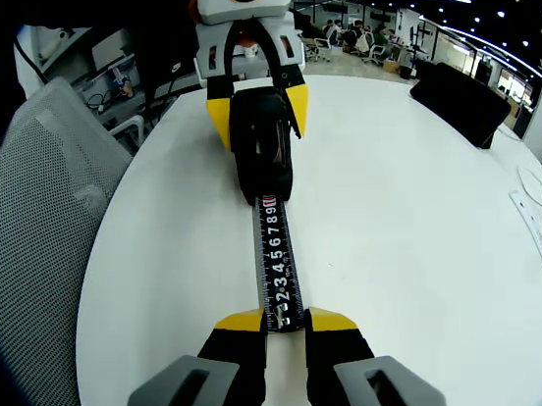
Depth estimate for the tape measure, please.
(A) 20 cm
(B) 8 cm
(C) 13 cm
(C) 13 cm
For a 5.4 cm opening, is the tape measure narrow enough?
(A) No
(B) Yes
(B) Yes
